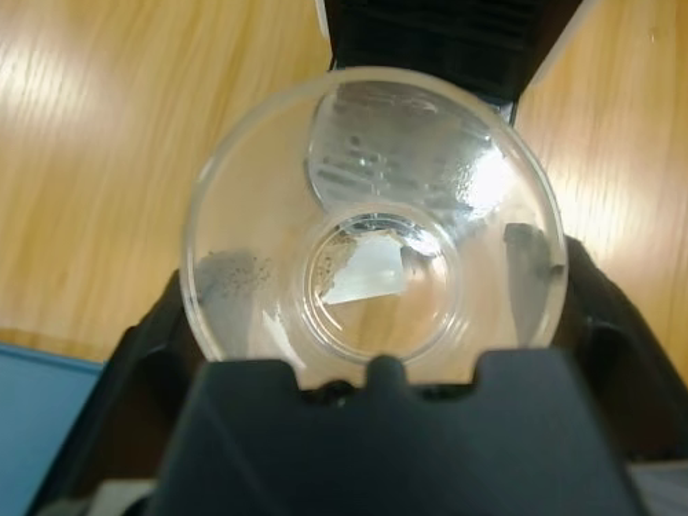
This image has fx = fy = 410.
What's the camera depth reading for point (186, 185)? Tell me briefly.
212 mm, roughly.
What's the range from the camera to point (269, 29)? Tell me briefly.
It's about 222 mm away.
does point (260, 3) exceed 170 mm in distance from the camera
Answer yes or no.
Yes
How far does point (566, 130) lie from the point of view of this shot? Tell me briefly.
Point (566, 130) sits about 204 mm away.
